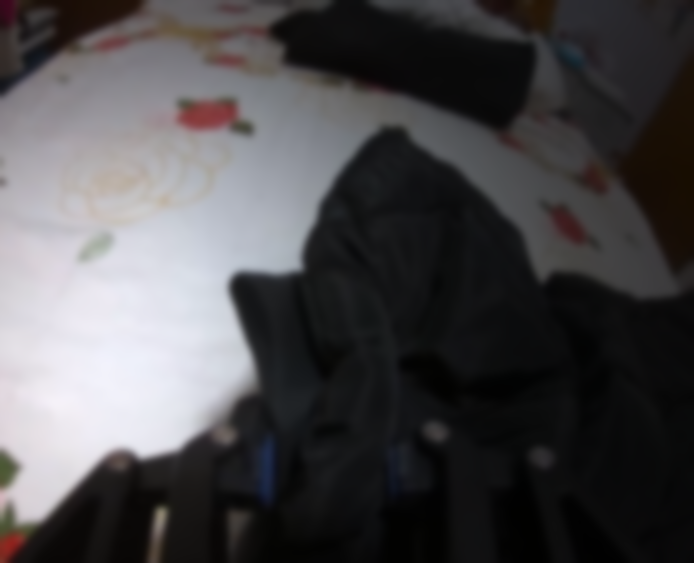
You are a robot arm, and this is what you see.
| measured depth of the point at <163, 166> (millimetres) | 334 |
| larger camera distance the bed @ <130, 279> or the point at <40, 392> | bed @ <130, 279> |
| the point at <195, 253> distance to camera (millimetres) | 281 |
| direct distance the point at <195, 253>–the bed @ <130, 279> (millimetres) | 61 |
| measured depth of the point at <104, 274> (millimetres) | 243 |
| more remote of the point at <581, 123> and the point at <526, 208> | point at <581, 123> |
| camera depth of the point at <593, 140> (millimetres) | 1175 |
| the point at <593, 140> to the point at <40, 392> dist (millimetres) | 1771 |
